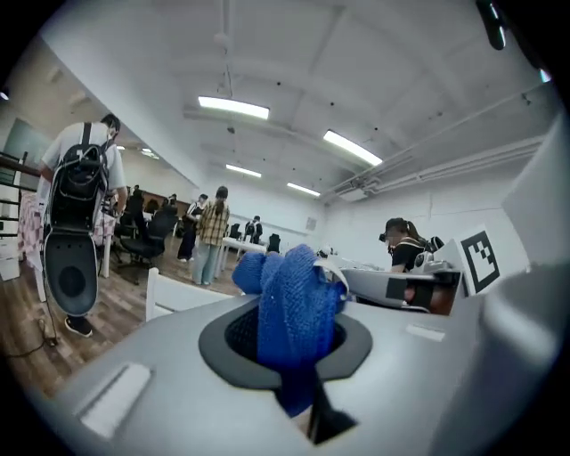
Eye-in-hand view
From the camera's point of view, which is nearer: the point at <314, 114> or the point at <267, 172>?
Of the two, the point at <314, 114> and the point at <267, 172>, the one nearest the camera is the point at <314, 114>.
If you stretched a string from the point at <308, 225> straight to the point at <314, 114>, how long would it be?
distance from the point at <308, 225> to the point at <314, 114> is roughly 13.3 feet
Is the point at <308, 225> in excess of 8 feet from the lens?
yep
Checking: how far is the point at <176, 258> from my camera right now?
From the viewpoint of this photo, the point at <176, 258> is 8.2 feet away.
How far back from the lens is the point at <210, 117>?
The point at <210, 117> sits 8.4 feet from the camera.
Depth order question: does the point at <312, 167> come after the point at <191, 267> going away from the camera?
yep
If you measured straight from the point at <191, 267> to the point at <210, 117> with a ruler, what would you get?
The distance separating the point at <191, 267> and the point at <210, 117> is roughly 11.7 feet.
If I drew a straight line from the point at <312, 167> to the point at <267, 172>, how long would it be?
The distance from the point at <312, 167> to the point at <267, 172> is 5.8 feet.
